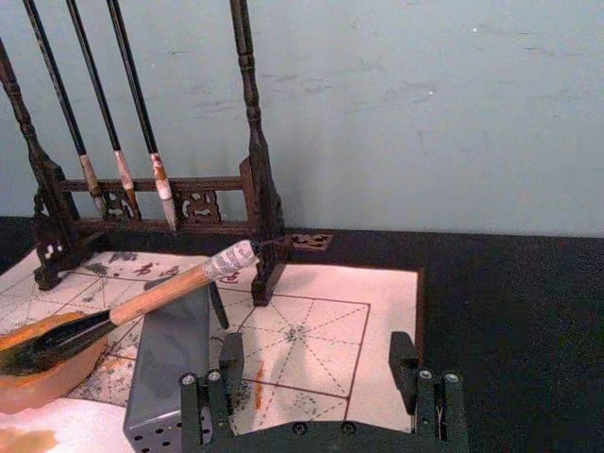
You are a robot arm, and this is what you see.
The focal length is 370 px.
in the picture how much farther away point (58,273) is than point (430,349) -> ~15.9 centimetres
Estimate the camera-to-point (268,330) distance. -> ~30.6 centimetres
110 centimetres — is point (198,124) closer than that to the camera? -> Yes
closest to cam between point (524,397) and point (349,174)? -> Point (524,397)
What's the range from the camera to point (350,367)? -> ~26.4 centimetres
